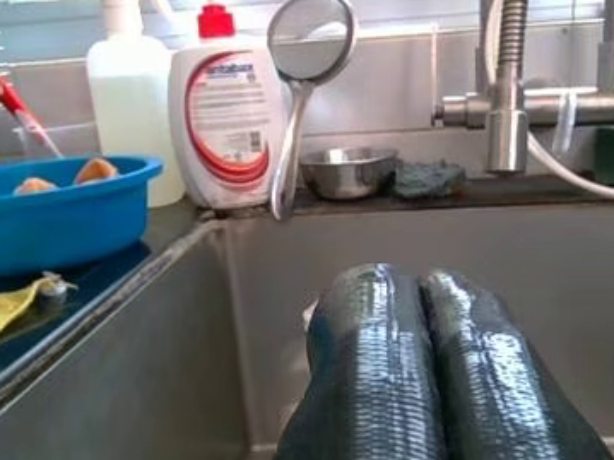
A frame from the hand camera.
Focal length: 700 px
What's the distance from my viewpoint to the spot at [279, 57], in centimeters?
Along the camera's viewing axis, the spot at [279, 57] is 58.2 cm out.
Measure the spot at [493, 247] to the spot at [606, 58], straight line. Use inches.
In the real scene, the spot at [493, 247] and the spot at [606, 58] are separated by 6.7 in, point to point.
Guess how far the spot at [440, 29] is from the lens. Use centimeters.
The spot at [440, 29] is at a depth of 58.0 cm.
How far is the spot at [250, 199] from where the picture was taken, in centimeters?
From where the picture was taken, the spot at [250, 199] is about 56.9 cm away.
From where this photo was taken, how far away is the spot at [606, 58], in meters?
The spot at [606, 58] is at a depth of 0.513 m.
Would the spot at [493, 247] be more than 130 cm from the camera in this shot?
nope
